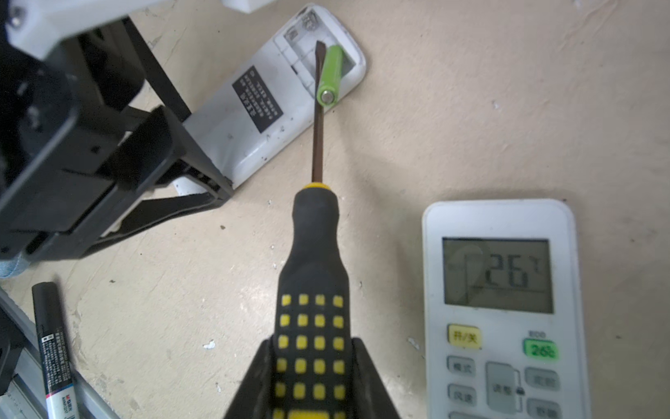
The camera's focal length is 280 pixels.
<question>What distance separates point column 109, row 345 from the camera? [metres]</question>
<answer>0.196 metres</answer>
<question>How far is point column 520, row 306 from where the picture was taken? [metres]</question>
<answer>0.117 metres</answer>
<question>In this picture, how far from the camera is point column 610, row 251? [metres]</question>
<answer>0.124 metres</answer>
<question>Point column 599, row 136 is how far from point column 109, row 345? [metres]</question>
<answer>0.316 metres</answer>
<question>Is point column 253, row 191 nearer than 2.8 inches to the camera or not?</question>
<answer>No</answer>
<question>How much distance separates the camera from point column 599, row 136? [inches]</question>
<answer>5.0 inches</answer>
